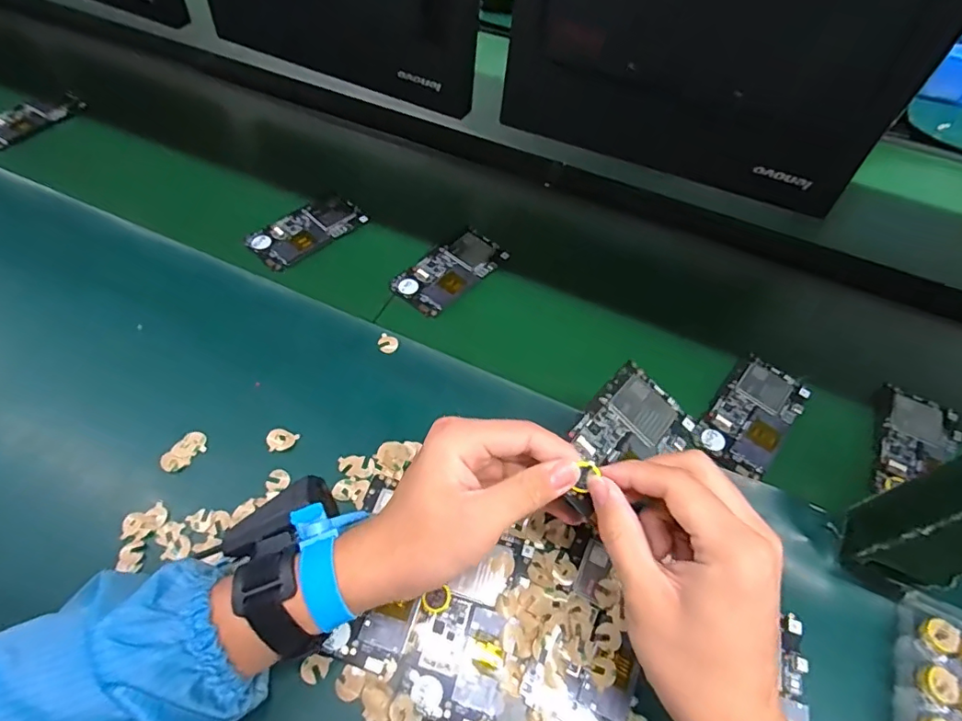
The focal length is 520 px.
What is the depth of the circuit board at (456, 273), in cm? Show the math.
Edge pixels: (408, 302), (489, 239)
Actual size ≈ 11.0 cm
Apparent size = √((489 − 408)² + (302 − 239)²) = 103 px
Depth = focal length × actual size ÷ apparent size = 520 × 11.0 ÷ 103 = 55.5 cm
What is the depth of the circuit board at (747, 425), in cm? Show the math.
Edge pixels: (783, 371), (723, 466)
Actual size ≈ 10.2 cm
Apparent size = √((783 − 723)² + (466 − 371)²) = 112 px
Depth = focal length × actual size ÷ apparent size = 520 × 10.2 ÷ 112 = 47.4 cm
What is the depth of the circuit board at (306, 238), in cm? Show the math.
Edge pixels: (258, 257), (355, 205)
Actual size ≈ 12.3 cm
Apparent size = √((355 − 258)² + (257 − 205)²) = 110 px
Depth = focal length × actual size ÷ apparent size = 520 × 12.3 ÷ 110 = 58.1 cm
